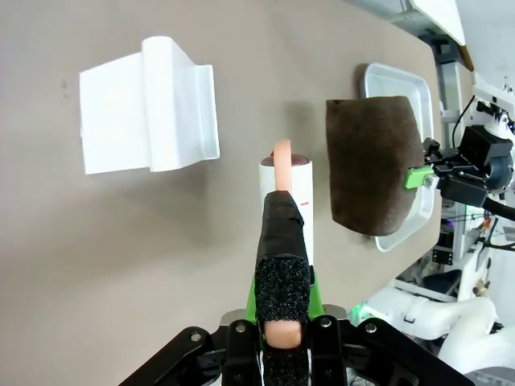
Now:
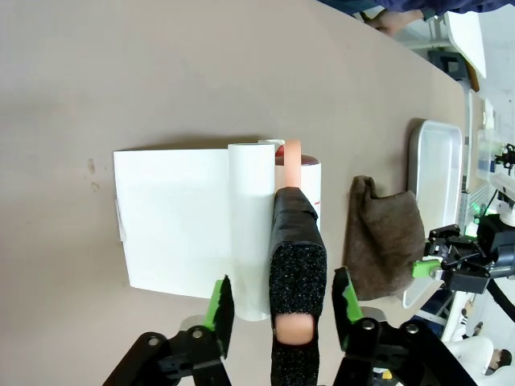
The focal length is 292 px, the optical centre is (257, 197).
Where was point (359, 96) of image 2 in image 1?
[291, 39]
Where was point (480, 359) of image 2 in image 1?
[482, 319]
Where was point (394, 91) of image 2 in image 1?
[334, 38]
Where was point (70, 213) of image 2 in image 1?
[47, 118]
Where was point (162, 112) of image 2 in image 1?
[113, 50]
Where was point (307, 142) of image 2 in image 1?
[238, 72]
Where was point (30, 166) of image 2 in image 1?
[24, 87]
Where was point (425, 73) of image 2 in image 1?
[374, 27]
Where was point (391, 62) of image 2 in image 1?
[328, 14]
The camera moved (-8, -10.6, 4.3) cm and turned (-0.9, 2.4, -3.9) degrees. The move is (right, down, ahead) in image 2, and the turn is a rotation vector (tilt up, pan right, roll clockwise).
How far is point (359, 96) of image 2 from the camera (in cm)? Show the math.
Match in image 1: (291, 39)
Lens distortion: too large to triangulate
Depth by eye ≈ 33.9 cm
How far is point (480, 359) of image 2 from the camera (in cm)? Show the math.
Match in image 1: (482, 319)
Lens distortion: too large to triangulate
Depth by eye ≈ 56.7 cm
